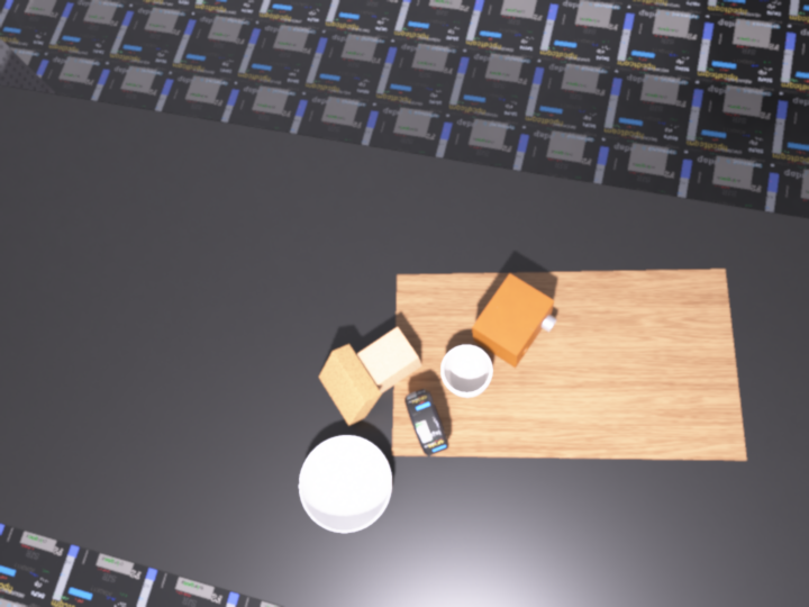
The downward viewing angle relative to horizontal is 71°.
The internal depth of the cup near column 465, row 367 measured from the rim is 47 mm.
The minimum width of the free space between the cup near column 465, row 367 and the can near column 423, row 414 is 23 mm.
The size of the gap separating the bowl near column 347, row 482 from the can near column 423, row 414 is 49 mm.
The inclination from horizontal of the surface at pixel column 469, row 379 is 0°.
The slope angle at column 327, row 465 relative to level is 45°.
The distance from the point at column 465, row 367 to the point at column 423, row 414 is 121 mm.
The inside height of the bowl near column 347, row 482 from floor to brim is 51 mm.
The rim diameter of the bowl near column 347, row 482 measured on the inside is 119 mm.
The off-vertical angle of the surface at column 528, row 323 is 89°.
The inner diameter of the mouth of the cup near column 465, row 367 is 62 mm.
